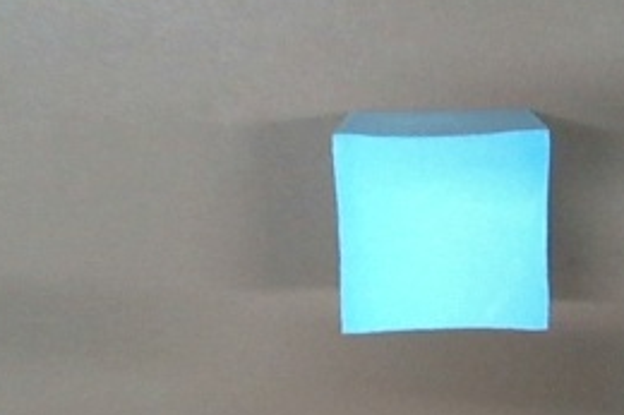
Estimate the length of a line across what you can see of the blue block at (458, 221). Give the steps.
True size ≈ 5.9 cm
Edge pixels: (340, 223), (546, 220)
Size in the image = √((546 - 340)² + (223 - 220)²) = 206 px
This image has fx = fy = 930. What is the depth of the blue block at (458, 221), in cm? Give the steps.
Depth = focal length · true size / size in the image = 930 · 5.9 / 206 = 26.6 cm
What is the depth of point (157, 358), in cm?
34.2
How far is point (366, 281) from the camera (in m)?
0.27
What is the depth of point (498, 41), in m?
0.31
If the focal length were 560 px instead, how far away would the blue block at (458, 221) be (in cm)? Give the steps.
Depth = focal length · true size / size in the image = 560 · 5.9 / 206 = 16.0 cm
